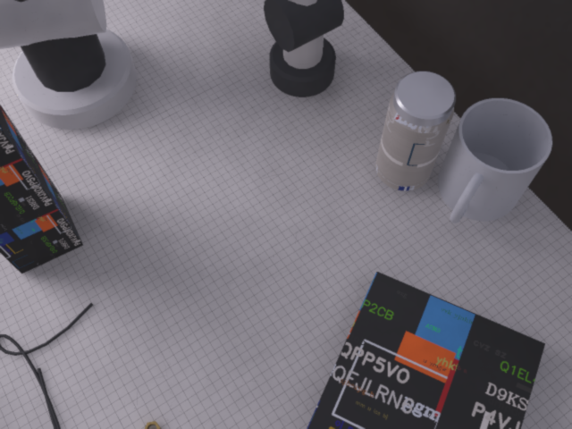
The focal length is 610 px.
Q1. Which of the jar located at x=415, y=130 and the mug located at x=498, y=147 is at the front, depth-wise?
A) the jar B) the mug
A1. A)

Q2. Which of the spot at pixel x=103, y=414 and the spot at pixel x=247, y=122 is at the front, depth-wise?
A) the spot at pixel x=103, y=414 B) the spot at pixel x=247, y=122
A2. A)

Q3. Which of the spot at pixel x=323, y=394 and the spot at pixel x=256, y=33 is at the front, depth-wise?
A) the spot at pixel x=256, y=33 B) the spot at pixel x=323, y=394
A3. B)

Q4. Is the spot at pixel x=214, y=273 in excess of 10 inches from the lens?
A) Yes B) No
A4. A)

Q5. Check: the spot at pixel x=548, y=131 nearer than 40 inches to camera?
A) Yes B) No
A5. A)

